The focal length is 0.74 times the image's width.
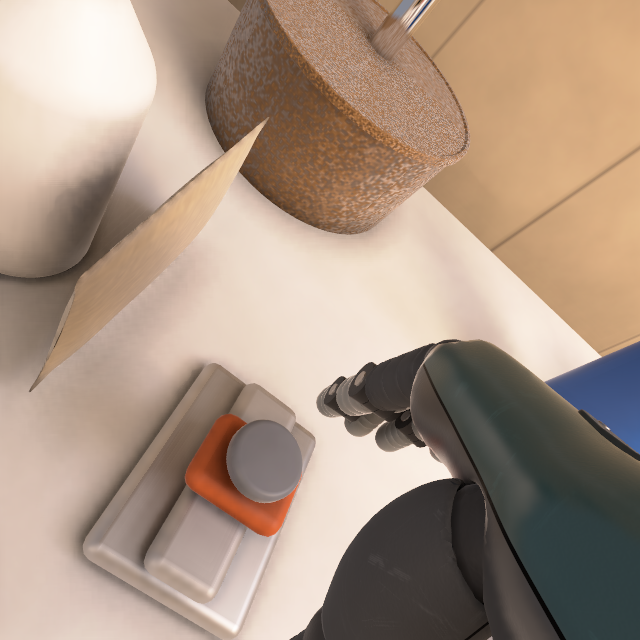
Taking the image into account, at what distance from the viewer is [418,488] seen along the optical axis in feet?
0.331

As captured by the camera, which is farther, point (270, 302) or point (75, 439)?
point (270, 302)

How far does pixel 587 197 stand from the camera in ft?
2.443

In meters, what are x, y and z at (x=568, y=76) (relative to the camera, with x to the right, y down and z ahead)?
(0.337, -0.330, 0.653)

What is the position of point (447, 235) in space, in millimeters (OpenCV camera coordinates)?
(177, -117, 666)

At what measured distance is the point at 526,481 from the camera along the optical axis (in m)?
0.082

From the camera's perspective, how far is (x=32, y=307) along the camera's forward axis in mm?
295

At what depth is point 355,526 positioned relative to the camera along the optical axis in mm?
355

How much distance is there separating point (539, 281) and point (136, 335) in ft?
2.460

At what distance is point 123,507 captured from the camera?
257 millimetres

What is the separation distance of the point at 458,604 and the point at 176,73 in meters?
0.529

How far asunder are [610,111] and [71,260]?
70.8cm

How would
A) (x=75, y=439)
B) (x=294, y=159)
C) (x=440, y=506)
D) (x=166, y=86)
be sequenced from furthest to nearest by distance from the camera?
1. (x=166, y=86)
2. (x=294, y=159)
3. (x=75, y=439)
4. (x=440, y=506)

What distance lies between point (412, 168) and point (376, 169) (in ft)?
0.117

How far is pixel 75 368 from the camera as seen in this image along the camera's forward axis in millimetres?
292

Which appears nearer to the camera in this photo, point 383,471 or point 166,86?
point 383,471

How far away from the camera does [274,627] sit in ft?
0.946

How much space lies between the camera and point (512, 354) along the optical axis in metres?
0.614

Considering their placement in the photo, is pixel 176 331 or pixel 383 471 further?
pixel 383 471

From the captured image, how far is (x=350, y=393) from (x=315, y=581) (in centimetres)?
19.8

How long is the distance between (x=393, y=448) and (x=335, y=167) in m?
0.289

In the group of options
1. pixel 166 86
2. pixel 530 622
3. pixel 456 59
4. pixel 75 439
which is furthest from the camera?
pixel 456 59

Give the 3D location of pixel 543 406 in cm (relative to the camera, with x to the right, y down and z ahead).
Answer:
(4.7, 1.8, 10.1)
